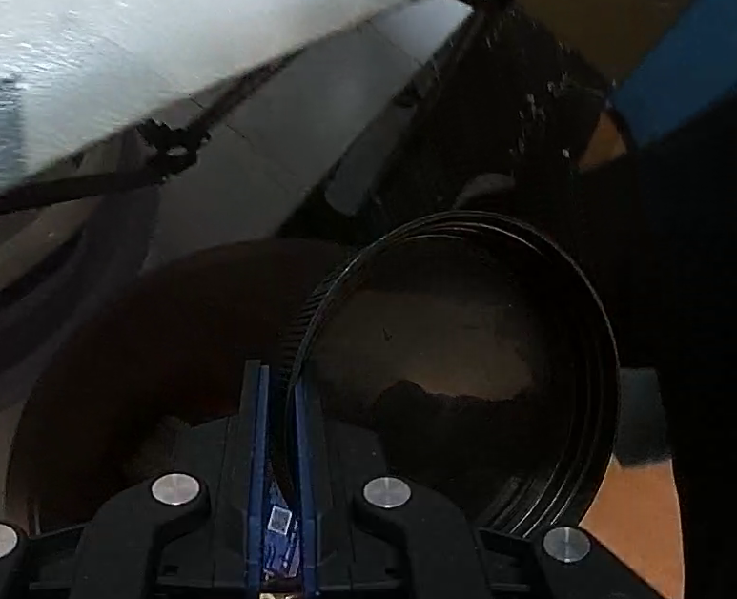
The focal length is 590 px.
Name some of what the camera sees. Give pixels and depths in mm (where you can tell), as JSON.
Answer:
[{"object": "black round bowl", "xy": [458, 364], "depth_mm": 152}, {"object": "brown trash bin", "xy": [110, 441]}]

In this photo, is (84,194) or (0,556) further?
(84,194)

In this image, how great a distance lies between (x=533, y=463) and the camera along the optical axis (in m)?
0.158

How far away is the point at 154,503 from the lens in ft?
0.247

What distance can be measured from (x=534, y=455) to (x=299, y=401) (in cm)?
8.3

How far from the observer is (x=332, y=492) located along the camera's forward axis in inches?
3.38

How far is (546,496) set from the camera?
0.503 feet

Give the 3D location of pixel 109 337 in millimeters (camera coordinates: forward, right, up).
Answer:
(257, -120, -20)

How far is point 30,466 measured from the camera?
21.4 centimetres

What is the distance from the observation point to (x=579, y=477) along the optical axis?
151mm

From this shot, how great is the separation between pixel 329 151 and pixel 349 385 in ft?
2.104

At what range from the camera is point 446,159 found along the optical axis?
792 mm

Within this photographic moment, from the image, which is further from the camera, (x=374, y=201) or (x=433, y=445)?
(x=374, y=201)

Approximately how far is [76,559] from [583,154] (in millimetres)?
936

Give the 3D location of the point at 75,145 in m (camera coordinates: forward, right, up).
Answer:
(0.120, -0.067, 0.035)

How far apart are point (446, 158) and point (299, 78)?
232 mm

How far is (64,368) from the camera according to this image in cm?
23.4

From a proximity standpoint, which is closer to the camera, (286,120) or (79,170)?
(79,170)
